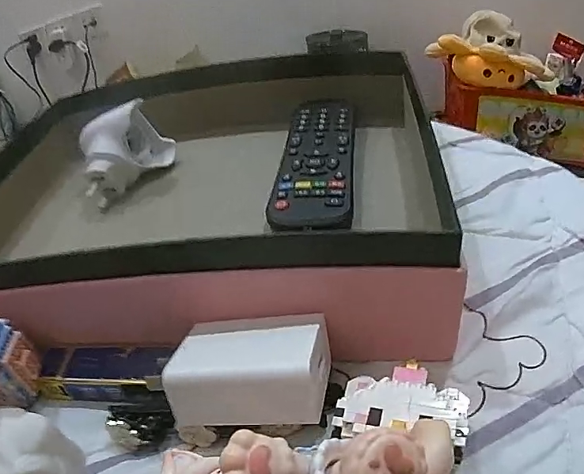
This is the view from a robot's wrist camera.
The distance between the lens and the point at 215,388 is 15 centimetres.
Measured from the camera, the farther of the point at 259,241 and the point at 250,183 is the point at 250,183.
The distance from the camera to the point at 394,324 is 17 centimetres.
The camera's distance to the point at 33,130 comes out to 34 centimetres.
